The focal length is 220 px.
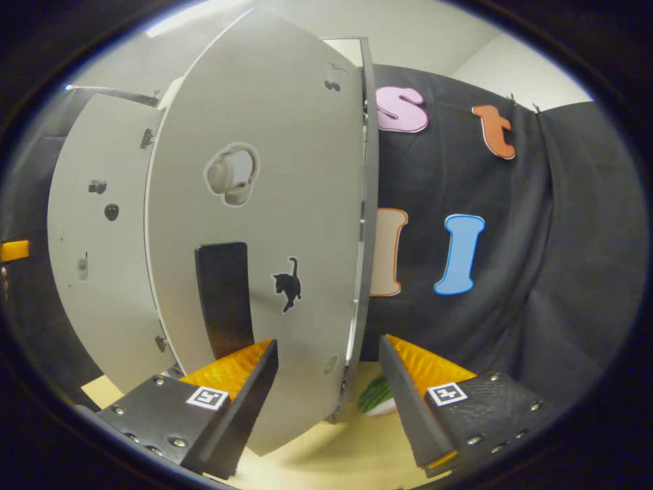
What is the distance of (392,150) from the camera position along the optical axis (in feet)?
2.03

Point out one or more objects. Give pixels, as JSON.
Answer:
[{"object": "handle", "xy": [223, 300]}]

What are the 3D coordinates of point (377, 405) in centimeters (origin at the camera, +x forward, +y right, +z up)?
(46.1, 15.0, -53.3)

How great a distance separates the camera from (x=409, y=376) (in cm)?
8.6

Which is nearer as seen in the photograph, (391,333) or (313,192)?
(313,192)

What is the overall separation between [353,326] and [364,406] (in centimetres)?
43.3

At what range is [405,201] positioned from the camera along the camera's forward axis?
653 mm

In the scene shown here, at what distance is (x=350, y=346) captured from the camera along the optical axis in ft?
1.15

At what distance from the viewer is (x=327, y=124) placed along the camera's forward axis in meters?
0.22

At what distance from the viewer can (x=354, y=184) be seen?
0.29m

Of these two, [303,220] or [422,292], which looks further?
[422,292]

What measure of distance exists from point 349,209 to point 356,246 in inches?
2.60

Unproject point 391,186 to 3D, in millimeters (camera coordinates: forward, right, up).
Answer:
(646, 205, 212)

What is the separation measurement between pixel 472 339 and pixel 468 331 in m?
0.07

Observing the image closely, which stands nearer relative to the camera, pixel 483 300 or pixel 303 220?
pixel 303 220

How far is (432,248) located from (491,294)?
0.36 metres

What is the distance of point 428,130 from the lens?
0.58m

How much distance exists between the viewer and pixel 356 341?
1.145 ft
